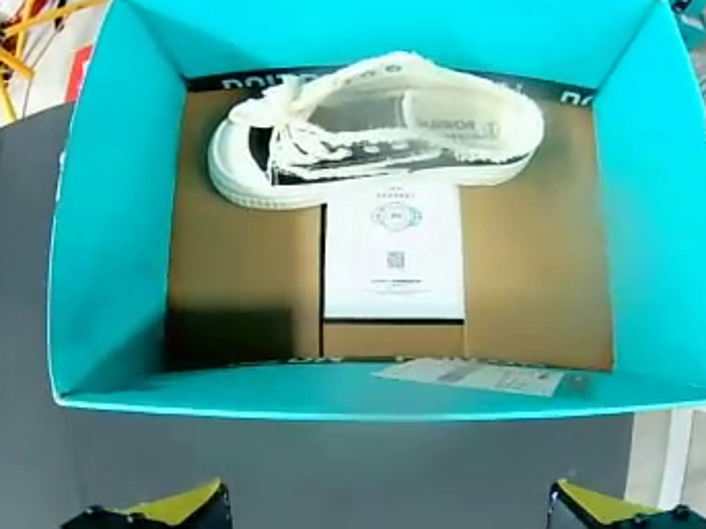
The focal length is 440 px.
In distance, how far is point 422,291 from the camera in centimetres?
34.4

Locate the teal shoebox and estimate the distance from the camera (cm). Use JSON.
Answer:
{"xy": [387, 390], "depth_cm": 22.4}

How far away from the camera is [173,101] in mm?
356

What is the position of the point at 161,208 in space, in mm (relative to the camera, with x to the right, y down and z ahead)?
(-164, -53, 348)

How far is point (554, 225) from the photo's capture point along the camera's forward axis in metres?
0.34

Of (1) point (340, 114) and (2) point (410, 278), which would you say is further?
(2) point (410, 278)

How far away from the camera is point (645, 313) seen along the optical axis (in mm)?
272

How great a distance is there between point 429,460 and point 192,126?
36.6 cm

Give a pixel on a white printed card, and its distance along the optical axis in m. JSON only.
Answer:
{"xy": [392, 252], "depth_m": 0.352}

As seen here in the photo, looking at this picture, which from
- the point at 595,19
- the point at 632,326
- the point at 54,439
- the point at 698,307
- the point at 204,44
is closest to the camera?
the point at 698,307

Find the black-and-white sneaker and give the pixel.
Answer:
(375,128)

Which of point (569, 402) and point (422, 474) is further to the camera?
point (422, 474)

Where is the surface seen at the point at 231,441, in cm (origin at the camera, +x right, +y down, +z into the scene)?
(-10.7, 14.7, 34.1)

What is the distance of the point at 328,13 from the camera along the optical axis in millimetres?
288

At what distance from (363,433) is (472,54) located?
325 millimetres

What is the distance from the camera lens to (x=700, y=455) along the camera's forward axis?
2.874 feet

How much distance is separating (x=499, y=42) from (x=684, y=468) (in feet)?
4.27

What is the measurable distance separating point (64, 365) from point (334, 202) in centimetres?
24.0

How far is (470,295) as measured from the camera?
0.34 metres

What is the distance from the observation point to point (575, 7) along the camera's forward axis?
0.811 feet
